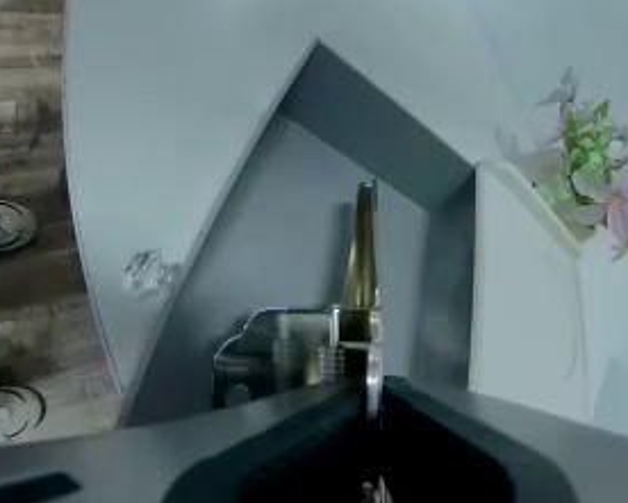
The spot at pixel <585, 192> is farther from the camera than the spot at pixel <472, 196> by 45 millimeters.
From where the picture was taken, the spot at pixel <472, 231> is about 169 millimeters away.
The range from the camera to the container at <524, 292> is 172 millimeters.
The direct distance between the container at <524, 292> and the spot at pixel <554, 276> works out to 52 millimeters.
Weighing the spot at pixel <83, 121> against the spot at pixel <478, 64> for camera distance, the nearer is the spot at pixel <83, 121>.
The spot at pixel <365, 67> lies at roughly 266 millimeters from the camera.
